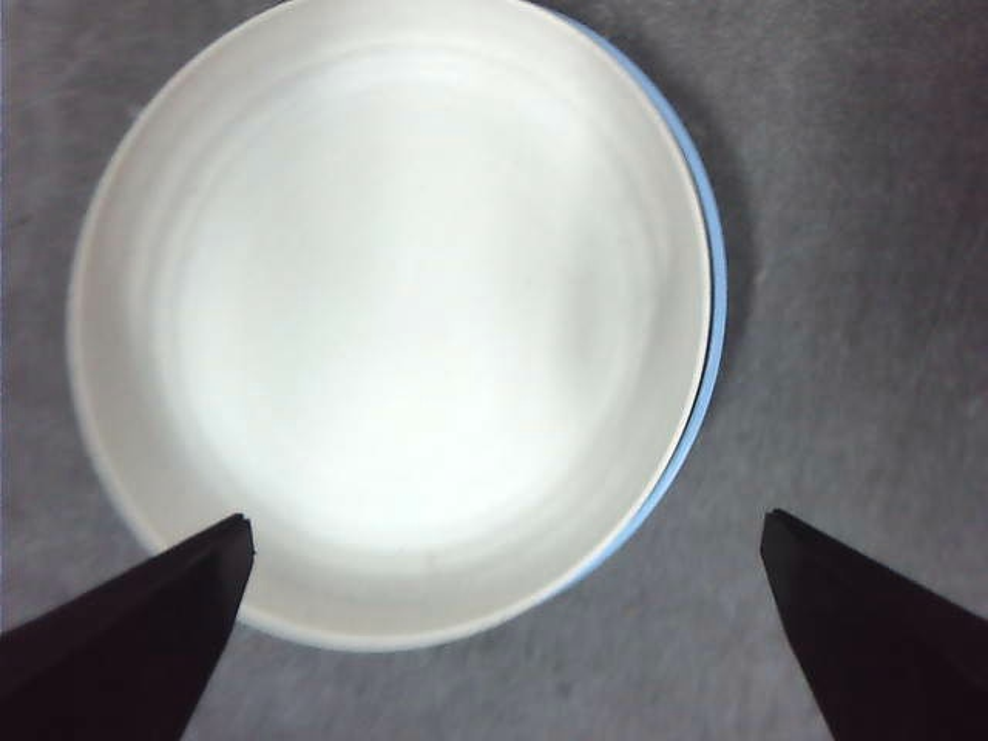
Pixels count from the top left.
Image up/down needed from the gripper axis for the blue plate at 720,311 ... up
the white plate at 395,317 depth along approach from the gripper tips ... 5.3 inches
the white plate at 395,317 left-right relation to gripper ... left
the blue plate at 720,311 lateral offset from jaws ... 2.4 inches right
